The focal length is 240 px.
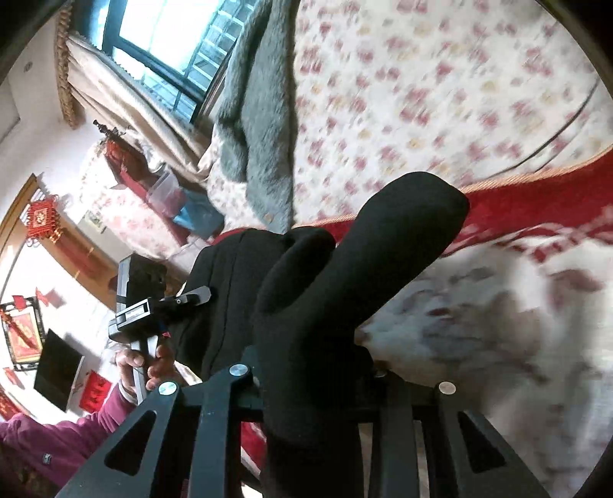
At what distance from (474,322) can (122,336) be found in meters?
0.376

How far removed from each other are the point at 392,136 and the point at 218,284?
36.0 cm

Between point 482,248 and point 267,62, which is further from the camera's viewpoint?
point 267,62

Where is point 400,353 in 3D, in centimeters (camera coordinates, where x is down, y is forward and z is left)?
(9.9, 22.9, -10.7)

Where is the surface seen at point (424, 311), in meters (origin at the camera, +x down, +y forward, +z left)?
(0.056, 0.246, -0.142)

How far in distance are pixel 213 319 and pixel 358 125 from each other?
0.402 meters

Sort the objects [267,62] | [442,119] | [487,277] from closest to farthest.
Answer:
[487,277]
[442,119]
[267,62]

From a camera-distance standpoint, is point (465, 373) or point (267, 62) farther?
point (267, 62)

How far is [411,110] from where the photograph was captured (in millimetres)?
298

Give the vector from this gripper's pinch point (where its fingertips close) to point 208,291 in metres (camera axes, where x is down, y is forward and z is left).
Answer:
(-0.008, 0.097, 0.098)

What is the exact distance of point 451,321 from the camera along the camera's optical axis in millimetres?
209

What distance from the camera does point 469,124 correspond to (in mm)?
240

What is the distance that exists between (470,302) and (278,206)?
50.2 cm

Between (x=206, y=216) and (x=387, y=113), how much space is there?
1045 mm

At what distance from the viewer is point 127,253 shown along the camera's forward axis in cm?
150.4

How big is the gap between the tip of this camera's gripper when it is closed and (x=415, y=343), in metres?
0.164

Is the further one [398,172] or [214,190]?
[214,190]

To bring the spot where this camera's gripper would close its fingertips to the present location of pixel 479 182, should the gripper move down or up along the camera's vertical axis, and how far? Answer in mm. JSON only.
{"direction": "up", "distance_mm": 161}

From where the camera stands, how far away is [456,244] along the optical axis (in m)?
0.276

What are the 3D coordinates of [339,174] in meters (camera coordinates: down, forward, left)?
(-0.183, 0.460, -0.076)

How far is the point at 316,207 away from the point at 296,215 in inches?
3.08

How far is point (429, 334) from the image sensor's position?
22.1 centimetres

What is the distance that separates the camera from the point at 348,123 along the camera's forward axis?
15.37 inches

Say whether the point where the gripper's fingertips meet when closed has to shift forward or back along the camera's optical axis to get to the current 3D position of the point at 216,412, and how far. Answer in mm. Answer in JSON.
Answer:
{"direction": "back", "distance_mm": 64}

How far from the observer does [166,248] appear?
1497 mm

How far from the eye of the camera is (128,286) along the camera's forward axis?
0.222 metres

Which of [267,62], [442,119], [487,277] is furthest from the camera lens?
[267,62]
